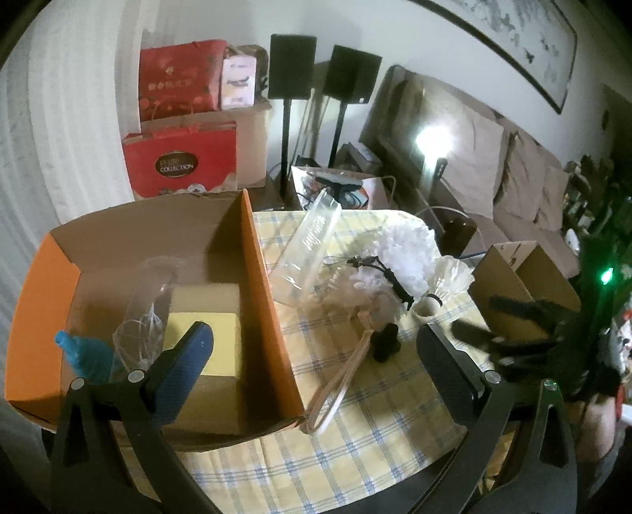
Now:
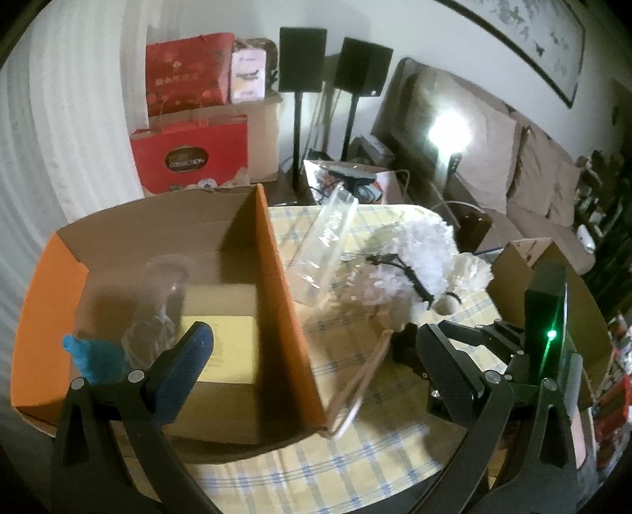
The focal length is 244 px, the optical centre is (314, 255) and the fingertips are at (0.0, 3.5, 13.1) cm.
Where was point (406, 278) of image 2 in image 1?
[385, 280]
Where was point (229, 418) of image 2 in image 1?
[212, 409]
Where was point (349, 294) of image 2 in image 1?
[331, 296]
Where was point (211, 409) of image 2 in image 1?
[196, 401]
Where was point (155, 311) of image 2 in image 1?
[144, 310]
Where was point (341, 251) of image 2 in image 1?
[323, 255]
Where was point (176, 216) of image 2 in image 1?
[166, 219]
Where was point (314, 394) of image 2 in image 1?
[294, 388]
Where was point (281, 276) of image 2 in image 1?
[263, 277]
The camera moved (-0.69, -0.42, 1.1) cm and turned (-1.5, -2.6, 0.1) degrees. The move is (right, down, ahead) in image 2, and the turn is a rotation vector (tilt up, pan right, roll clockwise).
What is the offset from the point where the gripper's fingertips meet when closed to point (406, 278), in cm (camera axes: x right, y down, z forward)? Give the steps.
In image 1: (385, 280)
Lens distortion: small
With the camera's turn undone = (385, 280) rotated by (1.5, 2.6, -0.1) degrees = (397, 274)
Disparity in x = 397 − 406 = -9 px, too small to triangulate
Estimated depth ≈ 24.3 cm
Right of the camera ≈ 9.7 cm
Down from the camera ≈ 2.5 cm
From the fingertips = (right, down, depth) − fingertips = (9.7, 2.5, 24.3) − (0.0, 3.5, 13.1) = (9.7, -1.0, 11.2) cm
Between the fingers? no
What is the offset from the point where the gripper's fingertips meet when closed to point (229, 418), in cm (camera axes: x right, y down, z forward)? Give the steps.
In image 1: (212, 409)
Lens distortion: too large to triangulate
Estimated depth ≈ 11.7 cm
Right of the camera ≈ -5.2 cm
Down from the camera ≈ 10.0 cm
From the fingertips = (right, down, depth) − fingertips = (-5.2, 10.0, 11.7) − (0.0, 3.5, 13.1) = (-5.2, 6.5, -1.4) cm
Between the fingers? no
